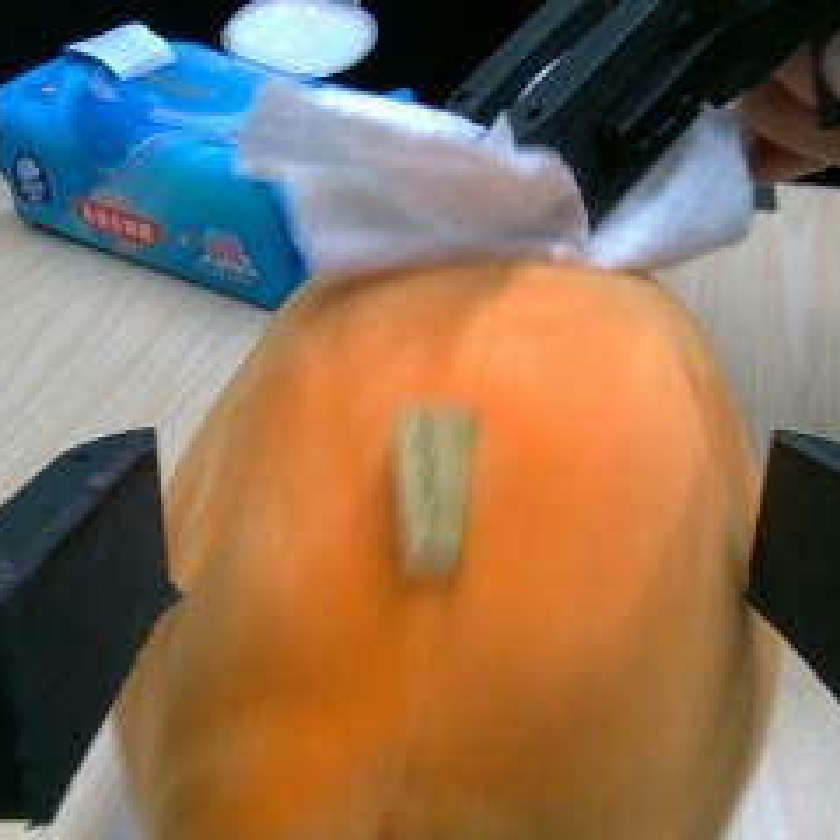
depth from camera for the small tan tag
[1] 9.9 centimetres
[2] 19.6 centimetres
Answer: [1]
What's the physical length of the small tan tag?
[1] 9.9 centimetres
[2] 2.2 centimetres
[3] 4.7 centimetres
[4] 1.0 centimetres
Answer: [2]
